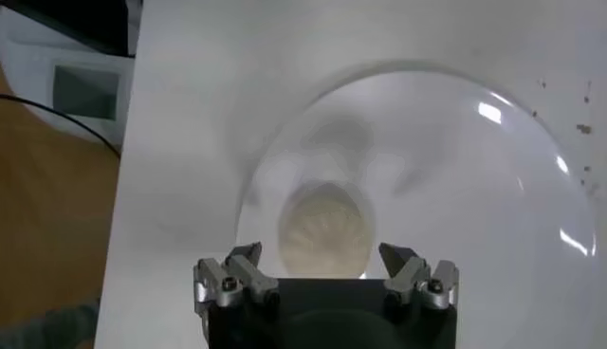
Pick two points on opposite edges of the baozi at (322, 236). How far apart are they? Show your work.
Real span ≈ 8.5 cm
Opposite edges: (279, 236), (371, 236)
Apparent span = 371 − 279 = 92 px
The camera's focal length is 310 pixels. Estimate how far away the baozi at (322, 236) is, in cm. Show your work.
Distance = focal length × real span / apparent span = 310 × 8.5 / 92 = 28.6 cm
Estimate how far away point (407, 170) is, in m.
0.29
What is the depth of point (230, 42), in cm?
30.1
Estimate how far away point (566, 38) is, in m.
0.31
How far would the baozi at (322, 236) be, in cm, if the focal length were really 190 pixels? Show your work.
Distance = focal length × real span / apparent span = 190 × 8.5 / 92 = 17.6 cm
